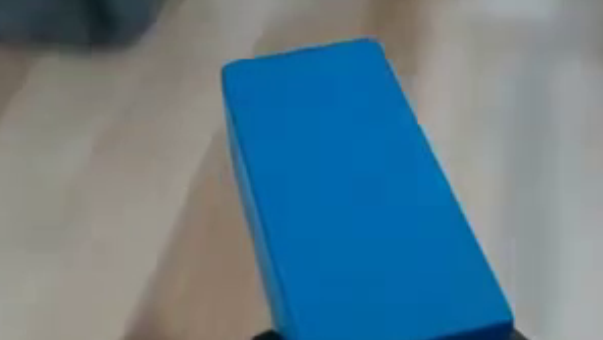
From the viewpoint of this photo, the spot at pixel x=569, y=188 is 0.23 metres away.
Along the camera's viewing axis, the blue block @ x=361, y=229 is 0.10 metres out.
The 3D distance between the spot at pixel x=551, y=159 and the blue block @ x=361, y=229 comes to 0.16 metres.
